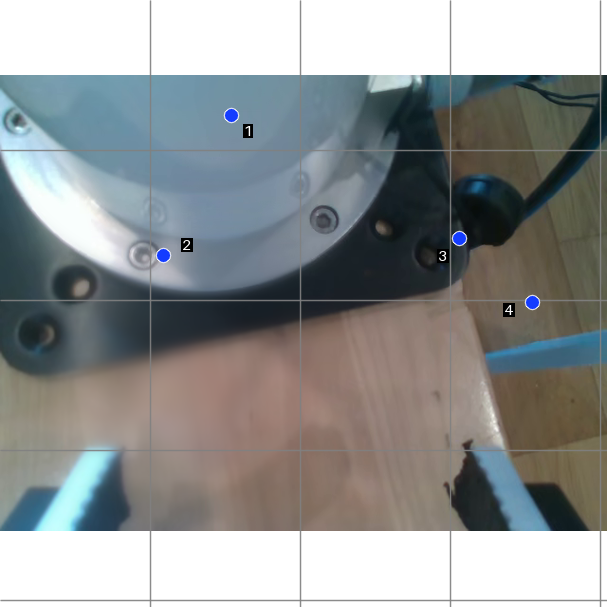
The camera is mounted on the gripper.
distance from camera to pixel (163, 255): 15.7cm
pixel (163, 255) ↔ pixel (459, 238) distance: 9.5cm
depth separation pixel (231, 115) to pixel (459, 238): 11.1cm
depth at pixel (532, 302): 100.1cm
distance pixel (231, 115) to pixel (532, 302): 100.7cm
